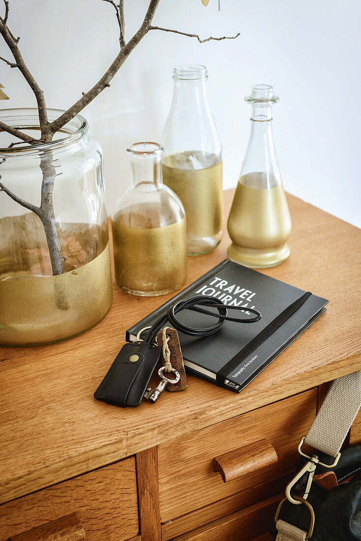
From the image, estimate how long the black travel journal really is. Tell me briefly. close to 20.6 centimeters
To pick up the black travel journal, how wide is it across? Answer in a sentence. That'd be about 12.0 centimeters.
